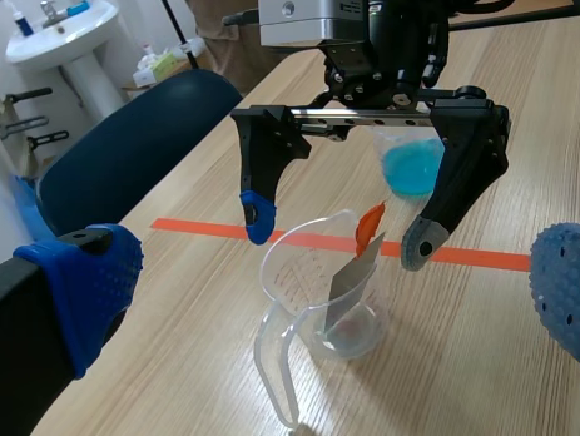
How far do you reckon the spot at pixel (x=514, y=301) is from the spot at pixel (x=276, y=182) (cm)? A rough figure will do.
21 cm

What distance separates the spot at pixel (x=397, y=11) from the camera (cm)? A rough figure will do.
29 cm

Where along the depth axis is the spot at pixel (x=276, y=182), counting from the camera (cm)? A rough figure will do.
33 cm

What depth would a depth sensor at the camera report for the spot at pixel (x=178, y=118) (cm)? A rough figure will do.
88 cm

